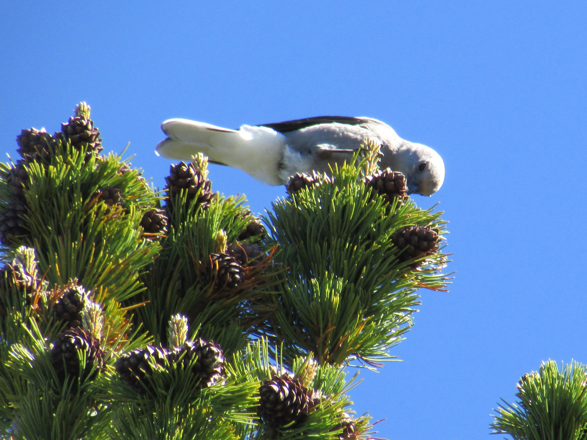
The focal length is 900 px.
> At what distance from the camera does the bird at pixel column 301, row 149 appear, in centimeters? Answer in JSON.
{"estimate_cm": 77.2}
